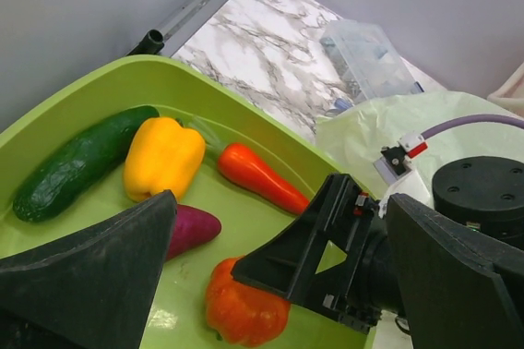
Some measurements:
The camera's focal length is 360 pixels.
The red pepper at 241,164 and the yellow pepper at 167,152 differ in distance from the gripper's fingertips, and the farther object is the red pepper.
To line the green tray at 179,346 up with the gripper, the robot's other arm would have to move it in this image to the right.
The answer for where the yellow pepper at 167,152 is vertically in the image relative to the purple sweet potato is up.
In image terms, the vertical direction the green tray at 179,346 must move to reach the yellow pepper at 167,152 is up.
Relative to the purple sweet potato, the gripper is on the right.
